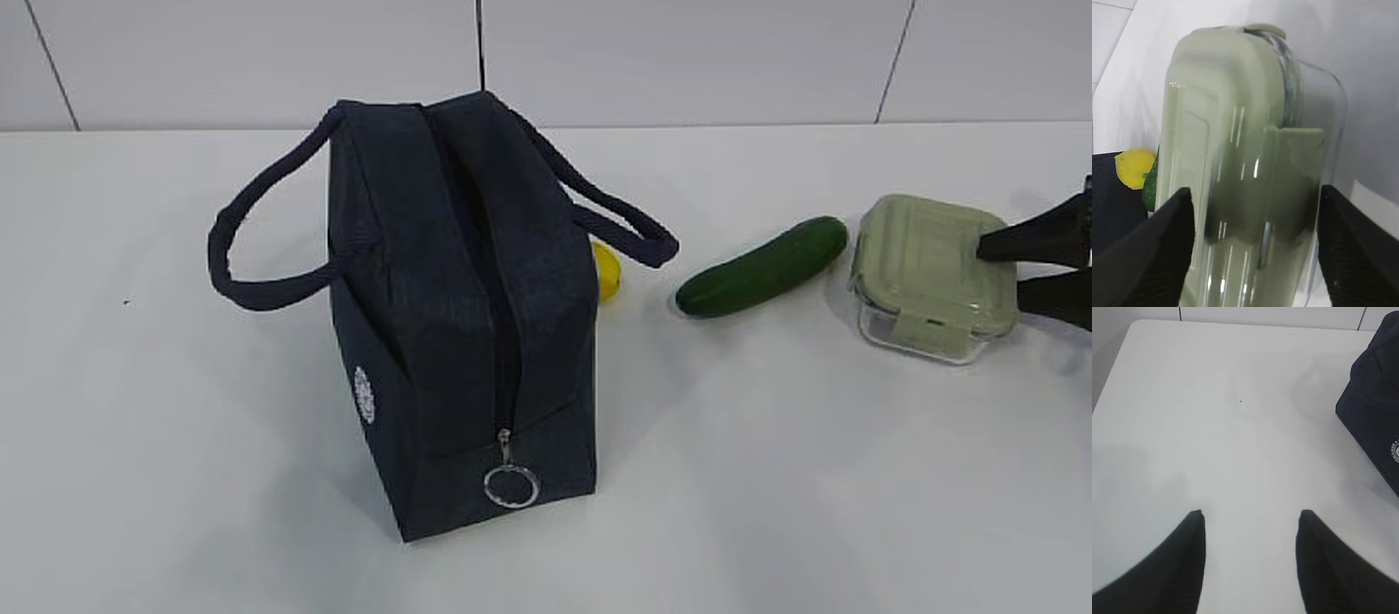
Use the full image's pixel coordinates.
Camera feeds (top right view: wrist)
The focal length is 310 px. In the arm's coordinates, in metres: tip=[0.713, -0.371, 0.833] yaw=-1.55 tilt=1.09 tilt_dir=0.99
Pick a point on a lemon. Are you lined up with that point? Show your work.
Lemon: at (1134, 167)
Spot straight below the gripper: (1253, 208)
Offset right in the picture ≈ -0.291 m
Offset up in the picture ≈ 0.021 m
Picture right, in the arm's axes = (cos(yaw), sin(yaw)) = (cos(-1.55), sin(-1.55)) = (0.021, -1.000)
Picture up, in the arm's axes = (-sin(yaw), cos(yaw)) = (1.000, 0.021)
Move = offset right · picture right + offset up · picture up = -0.291 · (0.021, -1.000) + 0.021 · (1.000, 0.021) = (0.015, 0.291) m
New position = tip + move = (0.713, -0.371) + (0.015, 0.291) = (0.728, -0.080) m
Length of the move = √(0.015² + 0.291²) = 0.291 m
Lined up (within 0.02 m)? 0.291 ≥ 0.02, so no
